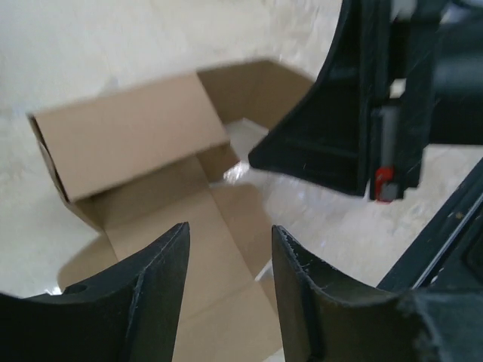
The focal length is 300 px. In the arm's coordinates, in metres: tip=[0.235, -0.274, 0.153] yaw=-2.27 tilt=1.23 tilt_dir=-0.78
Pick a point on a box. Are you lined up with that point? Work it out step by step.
Box: pixel (134, 156)
Going straight down, the gripper lands at: (202, 262)
Offset right in the picture ≈ -0.055 m
Offset up in the picture ≈ 0.050 m
Picture right, in the arm's axes = (cos(yaw), sin(yaw)) = (cos(-2.27), sin(-2.27)) = (-0.644, -0.765)
Picture up, in the arm's axes = (-sin(yaw), cos(yaw)) = (0.765, -0.644)
Move = offset right · picture right + offset up · picture up = -0.055 · (-0.644, -0.765) + 0.050 · (0.765, -0.644) = (0.074, 0.010) m
Target = tip + move = (0.235, -0.274) + (0.074, 0.010) = (0.309, -0.264) m
Distance to move = √(0.074² + 0.010²) = 0.075 m
Lined up (within 0.02 m)? 0.075 ≥ 0.02, so no
